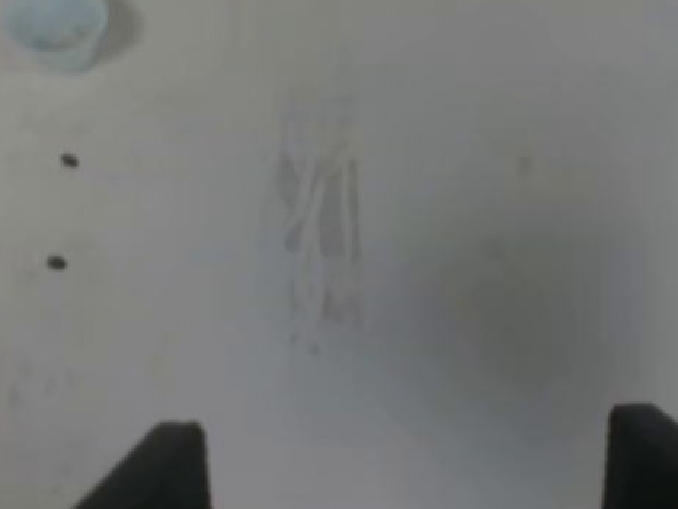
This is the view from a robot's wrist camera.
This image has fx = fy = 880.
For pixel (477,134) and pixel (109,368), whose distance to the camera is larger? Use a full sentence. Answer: Checking pixel (477,134) against pixel (109,368), the farther from the camera turns out to be pixel (477,134).
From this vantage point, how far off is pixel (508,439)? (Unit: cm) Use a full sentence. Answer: The estimated depth of pixel (508,439) from the camera is 44.7cm.
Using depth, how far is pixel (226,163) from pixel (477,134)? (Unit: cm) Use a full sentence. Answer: The estimated distance from pixel (477,134) to pixel (226,163) is 15.1cm.
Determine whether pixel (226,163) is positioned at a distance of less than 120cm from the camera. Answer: Yes.
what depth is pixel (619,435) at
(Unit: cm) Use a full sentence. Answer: The z-distance from the camera to pixel (619,435) is 11.0cm.
